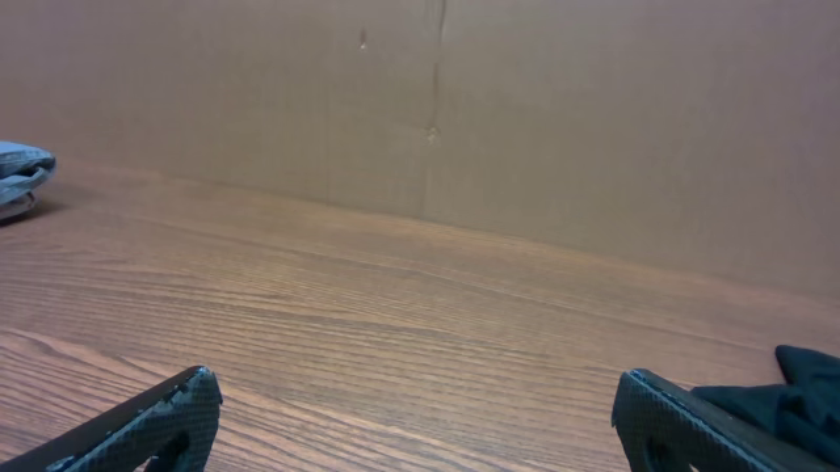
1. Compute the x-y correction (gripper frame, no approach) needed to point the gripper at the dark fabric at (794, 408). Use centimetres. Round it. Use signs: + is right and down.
[+29, +18]
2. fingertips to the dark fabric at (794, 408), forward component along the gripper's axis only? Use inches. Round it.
7
